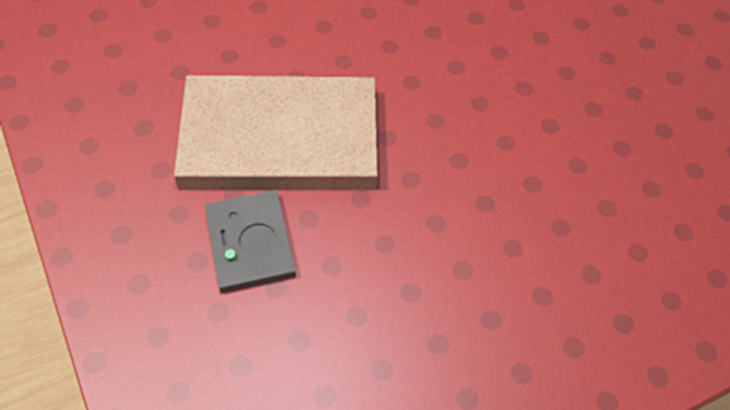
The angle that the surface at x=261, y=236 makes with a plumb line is 90°.
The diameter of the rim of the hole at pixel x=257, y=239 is 4 cm.
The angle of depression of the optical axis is 60°.
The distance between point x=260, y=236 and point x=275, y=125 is 12 cm.
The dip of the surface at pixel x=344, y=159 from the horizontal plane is 0°.
